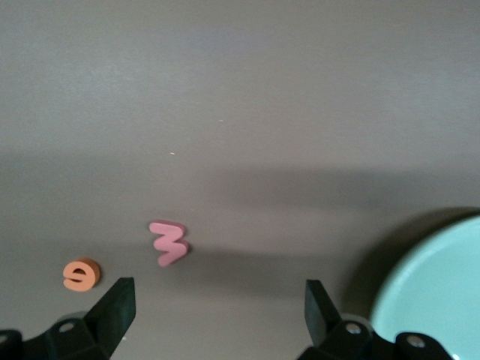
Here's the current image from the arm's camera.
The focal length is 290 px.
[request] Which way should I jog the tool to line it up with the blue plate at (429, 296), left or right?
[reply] Going by the photo, right.
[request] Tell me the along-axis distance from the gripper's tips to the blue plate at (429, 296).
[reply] 0.062 m along the approach axis.
